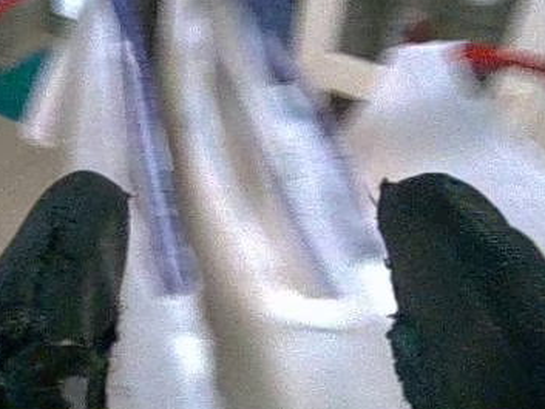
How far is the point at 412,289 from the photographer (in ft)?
0.302

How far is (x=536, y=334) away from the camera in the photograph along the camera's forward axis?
68mm

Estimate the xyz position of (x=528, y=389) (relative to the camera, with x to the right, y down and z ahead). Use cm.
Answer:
(2.6, 1.9, 6.8)

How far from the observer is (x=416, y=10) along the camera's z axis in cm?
97.5

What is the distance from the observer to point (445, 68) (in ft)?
0.995

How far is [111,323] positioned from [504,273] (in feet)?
0.157

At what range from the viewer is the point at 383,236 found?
0.106 m

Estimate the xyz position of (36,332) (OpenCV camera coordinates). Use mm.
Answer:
(-25, 13, 64)

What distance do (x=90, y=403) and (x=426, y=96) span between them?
0.251 metres

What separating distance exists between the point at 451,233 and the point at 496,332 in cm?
1.5

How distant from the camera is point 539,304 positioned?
7.0 cm

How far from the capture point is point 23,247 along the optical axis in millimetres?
73

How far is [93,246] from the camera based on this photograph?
80mm

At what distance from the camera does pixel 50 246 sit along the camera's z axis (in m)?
0.073

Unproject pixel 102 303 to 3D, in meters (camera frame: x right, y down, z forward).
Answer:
(-0.022, 0.012, 0.079)
